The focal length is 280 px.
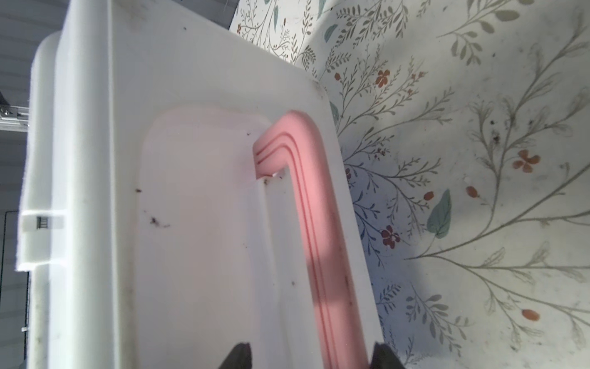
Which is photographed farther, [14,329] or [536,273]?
[14,329]

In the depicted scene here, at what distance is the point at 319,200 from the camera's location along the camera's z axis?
10.3cm

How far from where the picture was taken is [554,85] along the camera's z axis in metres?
0.14

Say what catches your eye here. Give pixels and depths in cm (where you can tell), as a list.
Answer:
- pink handle [328,237]: 9.8 cm
- tilted-back white lid [186,215]

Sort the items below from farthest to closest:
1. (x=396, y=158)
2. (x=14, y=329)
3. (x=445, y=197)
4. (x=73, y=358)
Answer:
(x=14, y=329) > (x=396, y=158) > (x=445, y=197) > (x=73, y=358)

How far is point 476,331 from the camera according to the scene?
169 millimetres

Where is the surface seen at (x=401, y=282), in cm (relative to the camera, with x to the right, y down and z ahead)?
(8.7, 7.5, 22.0)

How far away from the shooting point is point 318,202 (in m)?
0.10

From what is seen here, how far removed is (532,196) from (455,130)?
60mm

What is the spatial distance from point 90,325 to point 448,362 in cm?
21.0

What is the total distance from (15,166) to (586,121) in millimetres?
1044

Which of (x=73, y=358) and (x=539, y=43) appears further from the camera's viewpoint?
(x=539, y=43)

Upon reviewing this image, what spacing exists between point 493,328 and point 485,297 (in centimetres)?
1.7

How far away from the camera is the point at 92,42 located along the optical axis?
0.11 m

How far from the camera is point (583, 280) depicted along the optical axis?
126 mm

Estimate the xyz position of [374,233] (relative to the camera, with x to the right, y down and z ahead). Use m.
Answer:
(0.072, 0.041, 0.246)

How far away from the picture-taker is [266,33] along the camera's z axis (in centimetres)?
44.0

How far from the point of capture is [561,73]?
0.14m
